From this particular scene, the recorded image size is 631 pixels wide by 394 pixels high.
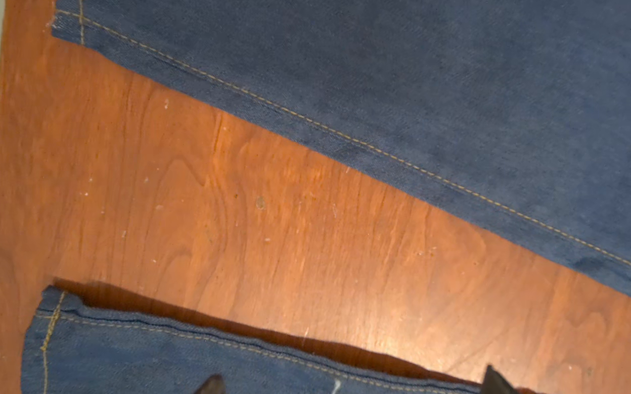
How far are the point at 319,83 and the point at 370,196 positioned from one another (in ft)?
0.212

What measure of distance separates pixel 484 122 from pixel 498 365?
136mm

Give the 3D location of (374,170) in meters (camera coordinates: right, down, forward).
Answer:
(0.034, -0.014, 0.188)

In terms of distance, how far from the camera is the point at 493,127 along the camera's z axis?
0.573 ft

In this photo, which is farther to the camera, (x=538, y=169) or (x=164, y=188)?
(x=164, y=188)

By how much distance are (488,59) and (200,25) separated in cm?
15.4

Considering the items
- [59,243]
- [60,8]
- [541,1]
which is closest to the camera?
[541,1]

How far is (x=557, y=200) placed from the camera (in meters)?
0.175

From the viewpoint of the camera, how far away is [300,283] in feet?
0.671

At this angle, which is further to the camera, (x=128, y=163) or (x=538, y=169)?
(x=128, y=163)

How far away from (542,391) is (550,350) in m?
0.026

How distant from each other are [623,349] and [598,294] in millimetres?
37

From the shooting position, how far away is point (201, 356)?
220mm

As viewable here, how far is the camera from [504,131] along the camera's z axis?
0.571ft

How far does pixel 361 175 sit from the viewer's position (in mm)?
189

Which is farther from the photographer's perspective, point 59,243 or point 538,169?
point 59,243

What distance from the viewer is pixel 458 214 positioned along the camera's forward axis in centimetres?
18.5

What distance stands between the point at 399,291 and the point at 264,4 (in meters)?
0.166

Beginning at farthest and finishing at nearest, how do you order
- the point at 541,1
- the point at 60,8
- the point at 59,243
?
the point at 59,243
the point at 60,8
the point at 541,1

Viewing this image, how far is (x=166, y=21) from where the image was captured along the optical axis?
0.624ft

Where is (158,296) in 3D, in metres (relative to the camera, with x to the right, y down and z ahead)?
(-0.092, 0.055, 0.218)

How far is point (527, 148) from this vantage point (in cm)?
17.4

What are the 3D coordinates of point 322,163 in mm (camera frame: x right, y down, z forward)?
(5, -18, 191)
